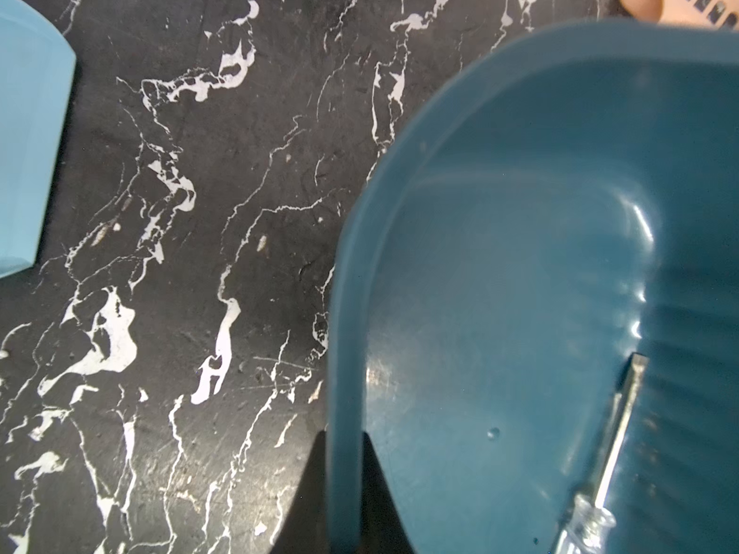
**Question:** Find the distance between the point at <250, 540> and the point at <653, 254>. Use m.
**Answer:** 0.221 meters.

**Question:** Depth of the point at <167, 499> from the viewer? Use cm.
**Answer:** 15.3 centimeters.

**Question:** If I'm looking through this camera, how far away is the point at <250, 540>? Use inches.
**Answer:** 6.2 inches.

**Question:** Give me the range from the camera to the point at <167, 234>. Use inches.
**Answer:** 6.3 inches.

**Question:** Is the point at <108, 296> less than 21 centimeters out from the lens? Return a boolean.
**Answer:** True

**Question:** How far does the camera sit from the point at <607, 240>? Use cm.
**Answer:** 13.3 centimeters.

